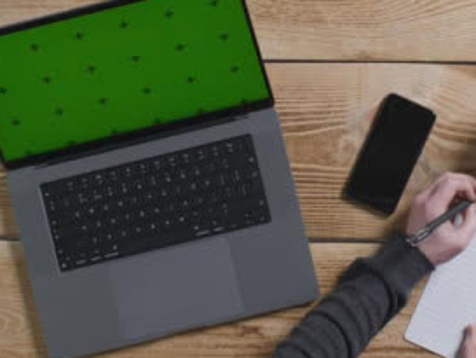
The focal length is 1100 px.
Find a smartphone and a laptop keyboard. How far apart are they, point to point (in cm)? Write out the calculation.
Smartphone: pixel (389, 154), depth ≈ 134.7 cm
Laptop keyboard: pixel (156, 203), depth ≈ 131.8 cm
Difference in the image plane ≈ 28.8 cm
Depth difference = 134.7 − 131.8 = 2.9 cm
Distance = √(difference in the image plane² + depth difference²) = √(28.8² + 2.9²) = 28.9 cm
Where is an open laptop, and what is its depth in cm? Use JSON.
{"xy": [143, 166], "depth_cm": 132.1}
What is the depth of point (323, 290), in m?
1.352
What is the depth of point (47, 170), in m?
1.323
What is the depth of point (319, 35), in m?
1.354
